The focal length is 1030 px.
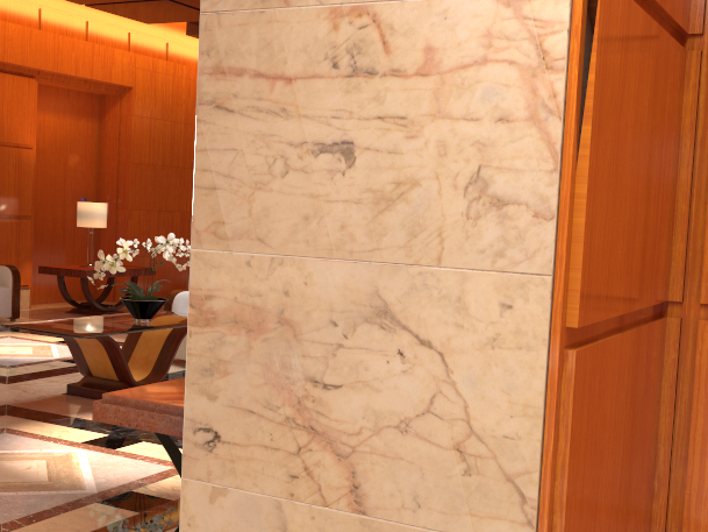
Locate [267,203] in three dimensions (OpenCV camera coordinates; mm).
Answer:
(-212, -154, 2523)

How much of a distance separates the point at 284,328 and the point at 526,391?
0.61 m

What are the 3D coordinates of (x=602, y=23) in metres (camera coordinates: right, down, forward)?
(0.53, -0.51, 2.24)

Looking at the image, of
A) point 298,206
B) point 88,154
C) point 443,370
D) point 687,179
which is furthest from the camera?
point 88,154

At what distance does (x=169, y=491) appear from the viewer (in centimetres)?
464

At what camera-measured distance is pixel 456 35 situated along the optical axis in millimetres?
2295

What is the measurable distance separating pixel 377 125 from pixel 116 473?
3.09m

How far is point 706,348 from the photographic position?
315cm

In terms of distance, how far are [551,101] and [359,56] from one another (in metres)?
0.47

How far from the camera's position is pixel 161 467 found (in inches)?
199

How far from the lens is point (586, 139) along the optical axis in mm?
2222

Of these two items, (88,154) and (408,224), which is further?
(88,154)

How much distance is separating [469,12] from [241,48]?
59 centimetres

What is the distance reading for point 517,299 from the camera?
2248 millimetres

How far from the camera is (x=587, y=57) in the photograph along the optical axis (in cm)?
234

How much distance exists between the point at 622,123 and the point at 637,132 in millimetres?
173

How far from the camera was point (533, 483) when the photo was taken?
7.36 ft

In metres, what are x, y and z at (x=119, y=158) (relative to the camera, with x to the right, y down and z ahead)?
(-3.00, -1.37, 13.03)

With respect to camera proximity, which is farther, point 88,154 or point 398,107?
point 88,154

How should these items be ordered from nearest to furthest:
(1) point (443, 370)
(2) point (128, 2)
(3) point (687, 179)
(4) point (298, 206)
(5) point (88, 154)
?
(1) point (443, 370), (4) point (298, 206), (3) point (687, 179), (2) point (128, 2), (5) point (88, 154)

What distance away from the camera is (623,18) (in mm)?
2404

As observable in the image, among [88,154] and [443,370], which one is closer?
[443,370]

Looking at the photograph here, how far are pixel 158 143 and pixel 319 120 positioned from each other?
37.1 ft
